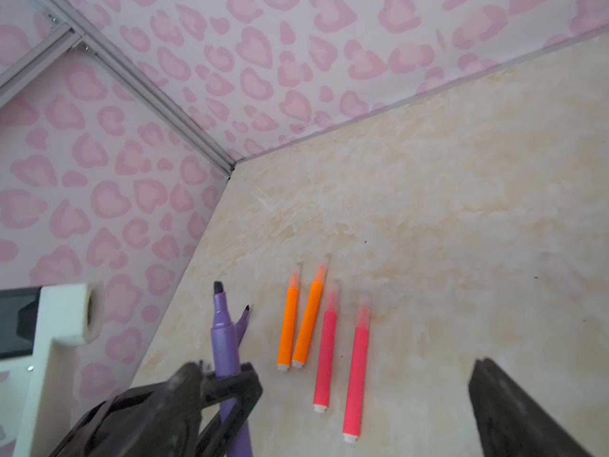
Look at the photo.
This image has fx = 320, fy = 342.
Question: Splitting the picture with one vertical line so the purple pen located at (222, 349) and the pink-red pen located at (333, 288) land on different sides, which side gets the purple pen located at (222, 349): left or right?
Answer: Left

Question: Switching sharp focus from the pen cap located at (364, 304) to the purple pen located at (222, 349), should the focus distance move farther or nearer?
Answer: Nearer

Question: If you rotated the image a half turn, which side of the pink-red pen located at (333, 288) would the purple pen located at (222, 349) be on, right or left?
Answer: Right

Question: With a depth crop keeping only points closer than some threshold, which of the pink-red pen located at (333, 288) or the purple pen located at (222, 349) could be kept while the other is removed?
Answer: The purple pen

